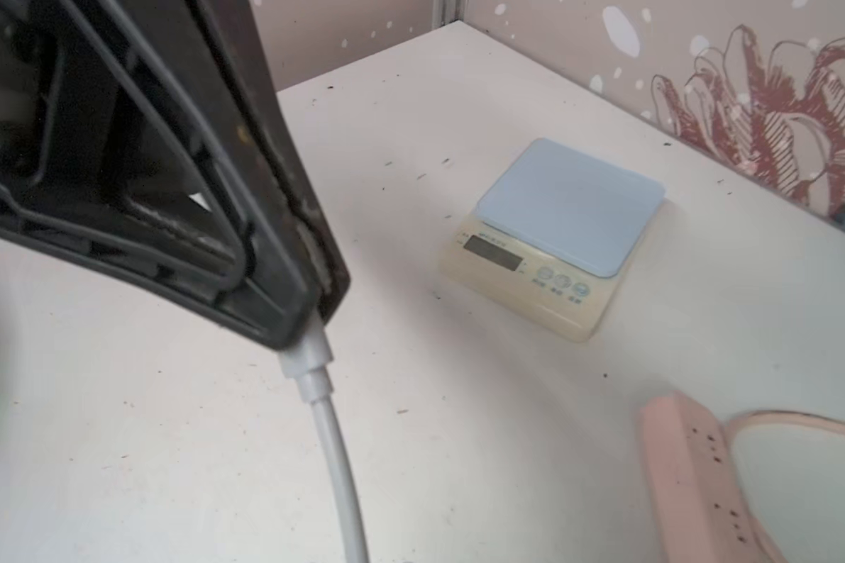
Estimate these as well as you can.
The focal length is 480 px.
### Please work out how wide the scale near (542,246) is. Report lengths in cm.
12.6 centimetres

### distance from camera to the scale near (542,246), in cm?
39.1 centimetres

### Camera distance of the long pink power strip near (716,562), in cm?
24.6 centimetres

